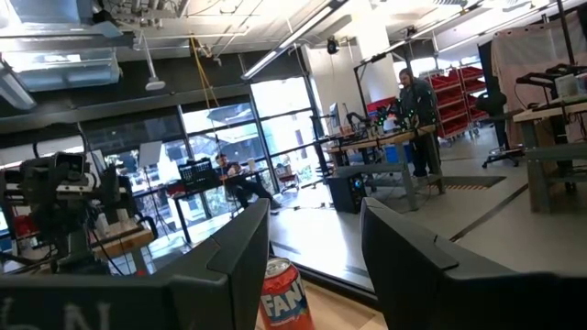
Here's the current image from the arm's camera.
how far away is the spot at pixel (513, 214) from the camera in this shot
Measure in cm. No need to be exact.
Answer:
232 centimetres
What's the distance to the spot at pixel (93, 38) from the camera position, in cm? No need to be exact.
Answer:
312 centimetres
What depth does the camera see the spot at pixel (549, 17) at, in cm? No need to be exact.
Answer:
323 centimetres
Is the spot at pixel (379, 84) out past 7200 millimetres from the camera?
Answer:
nope
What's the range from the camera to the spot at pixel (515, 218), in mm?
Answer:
2268 millimetres
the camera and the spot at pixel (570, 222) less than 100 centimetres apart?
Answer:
nope
